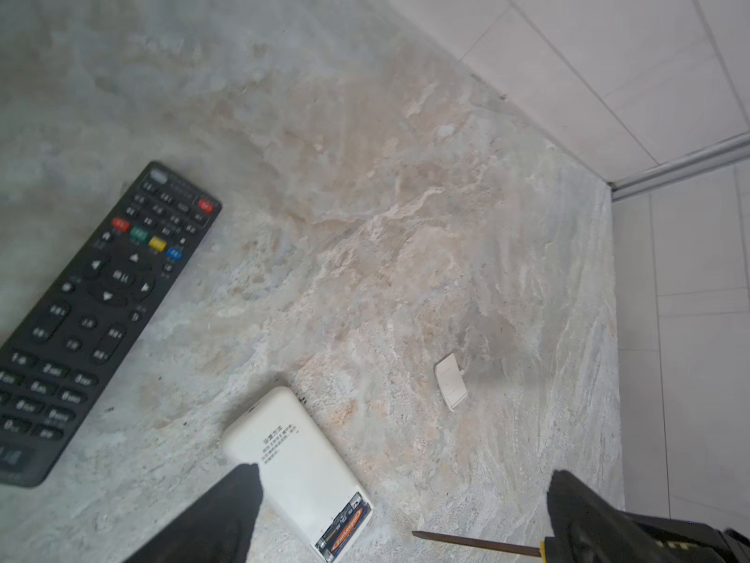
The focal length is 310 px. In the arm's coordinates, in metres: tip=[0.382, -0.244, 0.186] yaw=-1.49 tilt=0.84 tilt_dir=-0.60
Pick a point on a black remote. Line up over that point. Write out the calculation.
Black remote: at (43, 380)
Going straight down, the gripper lands at: (269, 407)
Offset right in the image ≈ -0.112 m
Offset up in the image ≈ 0.023 m
Image right, in the arm's axes = (cos(yaw), sin(yaw)) = (cos(-1.49), sin(-1.49)) = (0.081, -0.997)
Image up, in the arm's axes = (-sin(yaw), cos(yaw)) = (0.997, 0.081)
Move = offset right * image right + offset up * image up = -0.112 * (0.081, -0.997) + 0.023 * (0.997, 0.081) = (0.014, 0.114) m
New position = tip + move = (0.382, -0.244) + (0.014, 0.114) = (0.396, -0.130) m
Length of the move = sqrt(0.014^2 + 0.114^2) = 0.115 m
Lined up before moving (within 0.02 m)? 0.115 >= 0.02, so no
